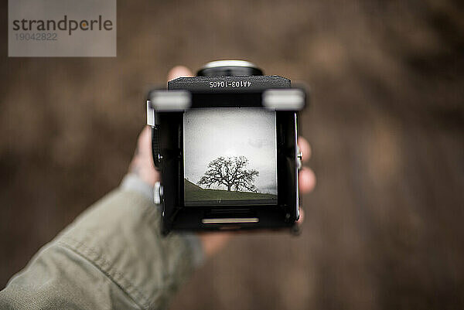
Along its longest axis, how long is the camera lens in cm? 4.0 centimeters.
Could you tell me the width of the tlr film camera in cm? 10.5 centimeters.
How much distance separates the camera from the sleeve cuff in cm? 42.2 centimeters.
